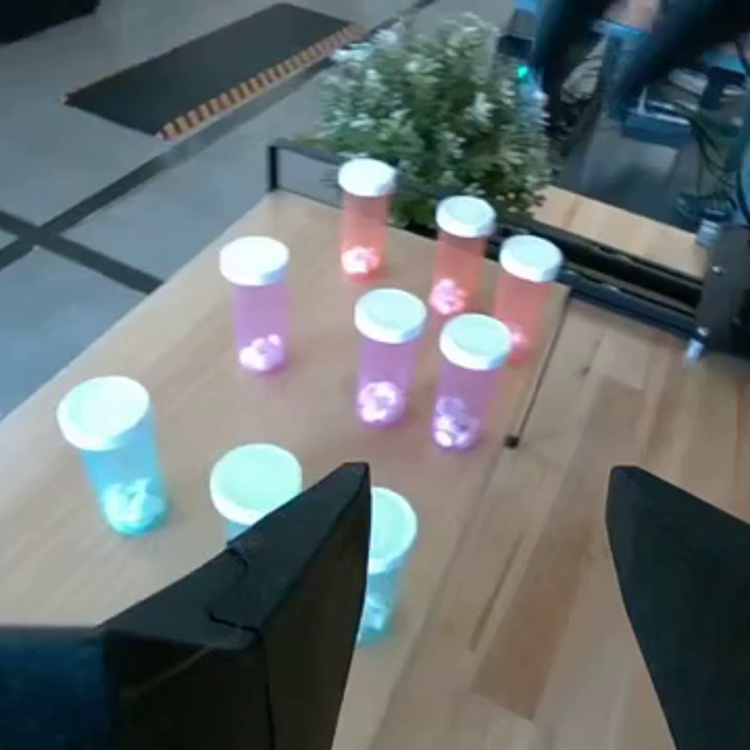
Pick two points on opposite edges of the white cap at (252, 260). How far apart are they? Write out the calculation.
Physical size ≈ 2.8 cm
Endpoints: (219, 260), (286, 260)
Apparent size = 286 - 219 = 67 px
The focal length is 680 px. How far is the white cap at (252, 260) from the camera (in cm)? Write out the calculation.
Depth = focal length * physical size / apparent size = 680 * 2.8 / 67 = 28.4 cm
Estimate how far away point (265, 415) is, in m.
0.305
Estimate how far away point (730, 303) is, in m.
0.614
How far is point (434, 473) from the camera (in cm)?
29.5
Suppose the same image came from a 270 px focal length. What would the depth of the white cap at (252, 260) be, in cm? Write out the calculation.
Depth = focal length * physical size / apparent size = 270 * 2.8 / 67 = 11.3 cm
